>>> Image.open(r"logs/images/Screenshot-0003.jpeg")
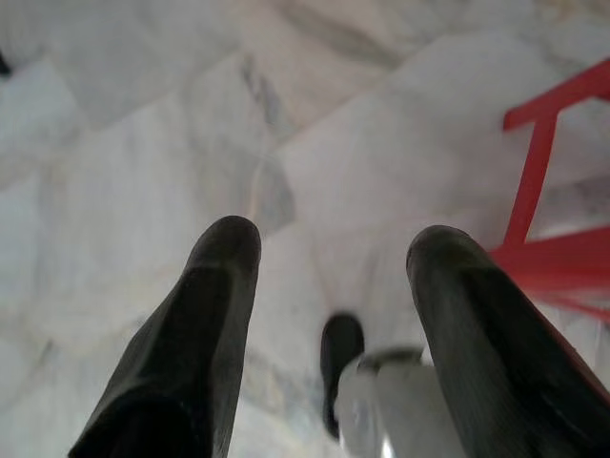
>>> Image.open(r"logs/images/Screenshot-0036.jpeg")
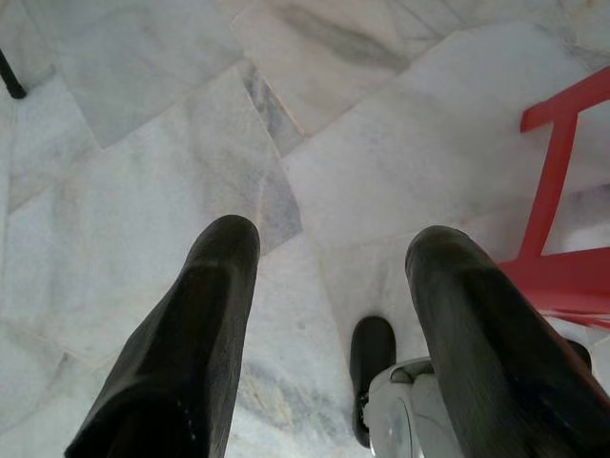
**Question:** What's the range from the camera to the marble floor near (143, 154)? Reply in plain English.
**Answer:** About 0.720 meters.

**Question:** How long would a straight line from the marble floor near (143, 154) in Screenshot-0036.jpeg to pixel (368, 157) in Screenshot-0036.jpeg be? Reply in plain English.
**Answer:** About 0.415 meters, straight-line.

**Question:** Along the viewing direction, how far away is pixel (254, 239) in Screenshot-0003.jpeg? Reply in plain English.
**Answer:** 0.106 meters from the camera.

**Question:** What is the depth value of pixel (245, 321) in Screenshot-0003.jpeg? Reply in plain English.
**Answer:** Somewhere near 0.094 meters.

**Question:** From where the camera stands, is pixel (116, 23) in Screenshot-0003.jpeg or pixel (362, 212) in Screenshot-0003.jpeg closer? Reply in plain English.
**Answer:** pixel (362, 212) in Screenshot-0003.jpeg

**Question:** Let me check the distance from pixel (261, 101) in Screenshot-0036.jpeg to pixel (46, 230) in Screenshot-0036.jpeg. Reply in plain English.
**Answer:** About 0.475 meters apart.

